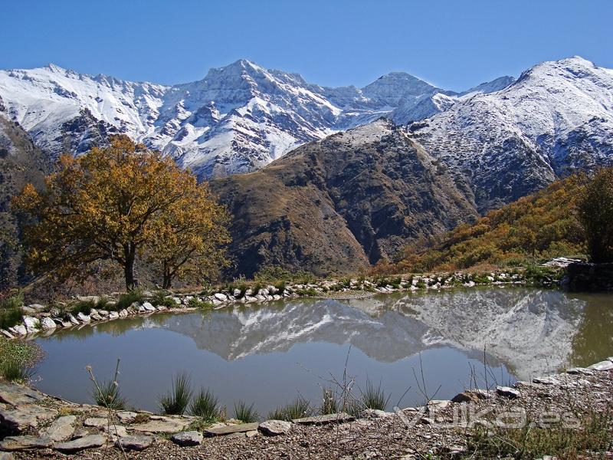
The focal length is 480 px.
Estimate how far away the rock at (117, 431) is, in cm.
503.9
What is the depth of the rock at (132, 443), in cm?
466.8
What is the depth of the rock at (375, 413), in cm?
527.0
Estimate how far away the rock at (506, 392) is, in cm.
564.8
